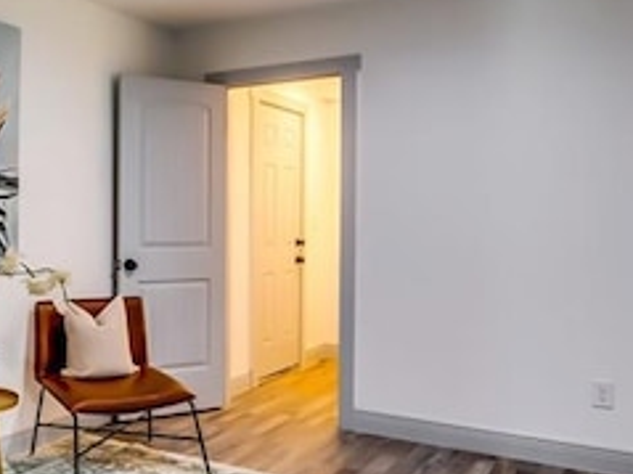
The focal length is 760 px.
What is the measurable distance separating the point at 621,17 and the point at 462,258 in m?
1.31

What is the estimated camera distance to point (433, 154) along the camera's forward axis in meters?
4.25

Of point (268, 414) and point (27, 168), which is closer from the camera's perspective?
point (27, 168)

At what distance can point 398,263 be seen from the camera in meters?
4.32

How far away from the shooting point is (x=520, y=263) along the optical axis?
4107 millimetres

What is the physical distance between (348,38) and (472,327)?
5.51ft

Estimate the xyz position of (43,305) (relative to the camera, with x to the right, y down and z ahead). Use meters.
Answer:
(-1.34, 0.34, 3.52)

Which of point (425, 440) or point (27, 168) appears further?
point (425, 440)

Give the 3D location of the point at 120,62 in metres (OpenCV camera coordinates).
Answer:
(-1.14, -1.02, 4.27)

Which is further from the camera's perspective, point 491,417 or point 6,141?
point 491,417

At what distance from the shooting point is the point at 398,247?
170 inches

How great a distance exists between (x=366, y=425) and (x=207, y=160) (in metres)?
1.77

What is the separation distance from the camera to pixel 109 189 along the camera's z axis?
13.6 ft

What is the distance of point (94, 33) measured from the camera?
4.03m

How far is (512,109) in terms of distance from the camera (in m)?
4.11

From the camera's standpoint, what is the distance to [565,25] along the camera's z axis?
4027 mm

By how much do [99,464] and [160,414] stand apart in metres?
0.94

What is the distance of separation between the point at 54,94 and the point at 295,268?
9.45ft

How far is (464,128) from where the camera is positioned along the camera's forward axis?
4.18 m

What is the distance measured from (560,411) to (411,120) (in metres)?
1.60

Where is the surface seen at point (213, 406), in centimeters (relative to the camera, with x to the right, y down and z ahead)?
(-65, 103, 460)
